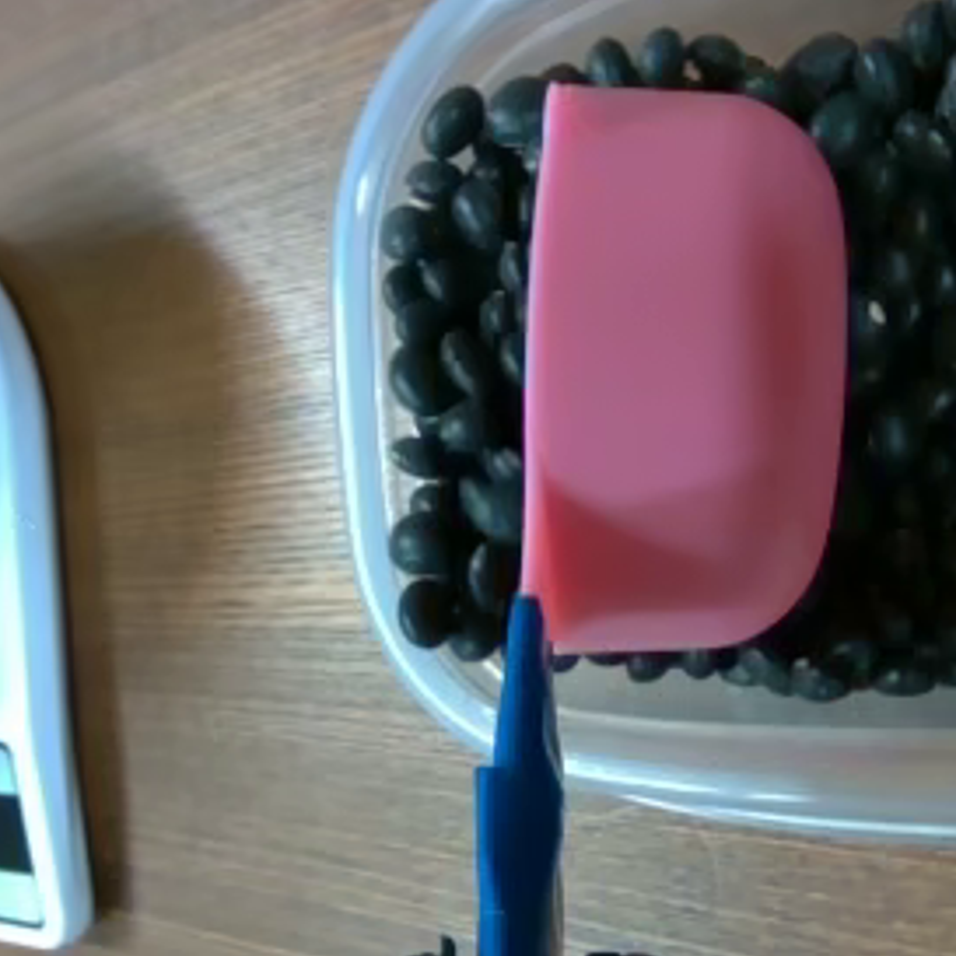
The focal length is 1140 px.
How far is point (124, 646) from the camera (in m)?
0.32
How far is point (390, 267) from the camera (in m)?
0.16
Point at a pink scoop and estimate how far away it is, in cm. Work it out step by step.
Pixel: (684, 285)
Endpoints: (674, 647), (696, 94)
Size in the image = sqrt((696 - 674)^2 + (647 - 94)^2) = 553 px
Physical size: about 6.3 cm
Distance from the camera = focal length * physical size / size in the image = 1140 * 6.3 / 553 = 13.0 cm
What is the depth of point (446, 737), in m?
0.26
